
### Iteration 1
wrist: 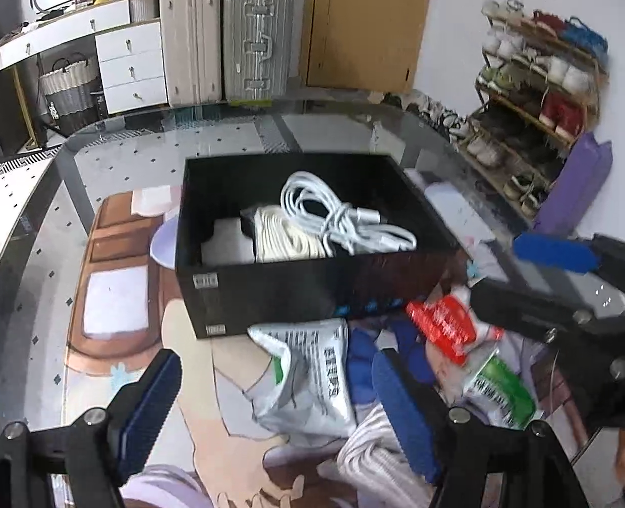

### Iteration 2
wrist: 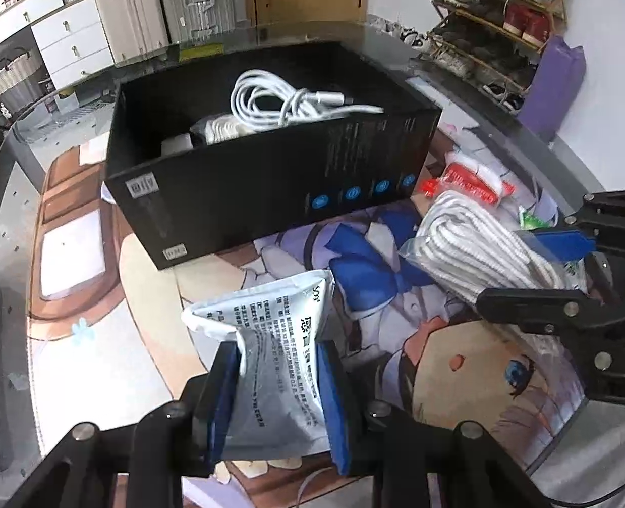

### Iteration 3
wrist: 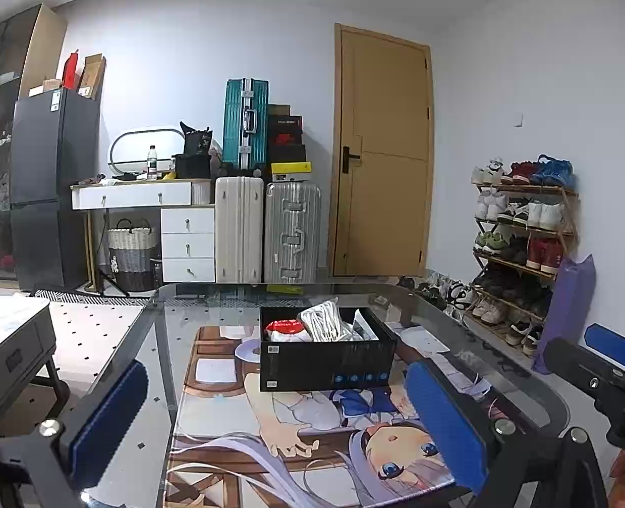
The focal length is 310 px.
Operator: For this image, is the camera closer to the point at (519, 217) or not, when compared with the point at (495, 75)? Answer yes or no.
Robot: yes
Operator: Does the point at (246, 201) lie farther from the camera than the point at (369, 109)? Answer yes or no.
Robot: no
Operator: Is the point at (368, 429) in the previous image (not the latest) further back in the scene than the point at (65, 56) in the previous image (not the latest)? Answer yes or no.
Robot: no
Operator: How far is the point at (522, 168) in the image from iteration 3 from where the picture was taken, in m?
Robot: 1.396 meters
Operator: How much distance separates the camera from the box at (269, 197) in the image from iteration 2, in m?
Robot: 0.156 meters
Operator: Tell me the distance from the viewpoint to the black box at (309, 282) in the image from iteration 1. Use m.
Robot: 0.176 meters
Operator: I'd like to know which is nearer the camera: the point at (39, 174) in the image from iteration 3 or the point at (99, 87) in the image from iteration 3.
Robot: the point at (39, 174) in the image from iteration 3
